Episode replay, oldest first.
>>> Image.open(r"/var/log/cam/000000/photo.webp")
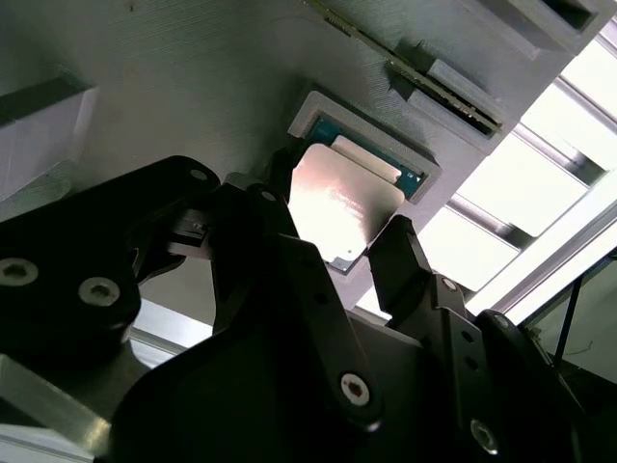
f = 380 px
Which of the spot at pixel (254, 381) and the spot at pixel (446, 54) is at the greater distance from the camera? spot at pixel (446, 54)
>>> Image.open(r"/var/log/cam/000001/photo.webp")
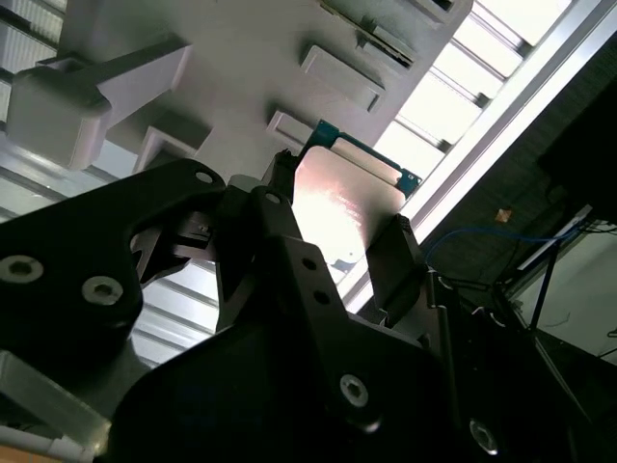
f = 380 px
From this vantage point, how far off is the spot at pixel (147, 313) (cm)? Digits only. 38.0
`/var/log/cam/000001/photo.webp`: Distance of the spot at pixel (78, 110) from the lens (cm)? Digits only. 13.2
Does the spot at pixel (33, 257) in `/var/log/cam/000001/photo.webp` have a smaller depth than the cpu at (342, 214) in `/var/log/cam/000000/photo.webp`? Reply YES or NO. YES.
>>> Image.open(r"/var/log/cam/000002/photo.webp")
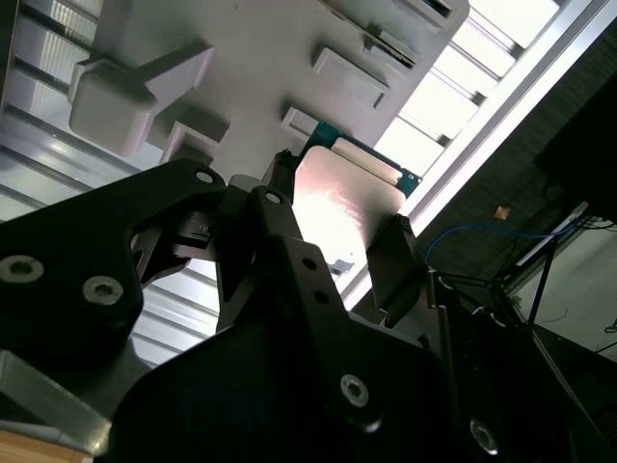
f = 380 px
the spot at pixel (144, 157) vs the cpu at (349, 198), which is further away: spot at pixel (144, 157)
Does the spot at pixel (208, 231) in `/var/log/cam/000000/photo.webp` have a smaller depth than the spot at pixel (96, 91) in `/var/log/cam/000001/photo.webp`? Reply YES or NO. YES.
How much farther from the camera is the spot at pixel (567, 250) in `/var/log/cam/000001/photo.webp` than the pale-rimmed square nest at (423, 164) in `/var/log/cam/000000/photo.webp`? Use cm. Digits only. 99.1
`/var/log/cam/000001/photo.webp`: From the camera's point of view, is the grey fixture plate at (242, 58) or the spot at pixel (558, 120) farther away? spot at pixel (558, 120)
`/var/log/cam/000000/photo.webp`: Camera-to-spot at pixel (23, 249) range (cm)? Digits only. 6.5
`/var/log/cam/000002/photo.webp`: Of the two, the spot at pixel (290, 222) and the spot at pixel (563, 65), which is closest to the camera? spot at pixel (290, 222)
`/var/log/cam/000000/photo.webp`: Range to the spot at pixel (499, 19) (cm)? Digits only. 12.1
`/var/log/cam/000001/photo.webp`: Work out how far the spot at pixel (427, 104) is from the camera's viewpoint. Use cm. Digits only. 26.9
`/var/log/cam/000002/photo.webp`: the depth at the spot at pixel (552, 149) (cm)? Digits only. 112.5
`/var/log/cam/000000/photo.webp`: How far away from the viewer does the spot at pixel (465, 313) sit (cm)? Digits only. 11.2
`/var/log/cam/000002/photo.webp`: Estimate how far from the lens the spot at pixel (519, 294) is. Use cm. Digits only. 124.9
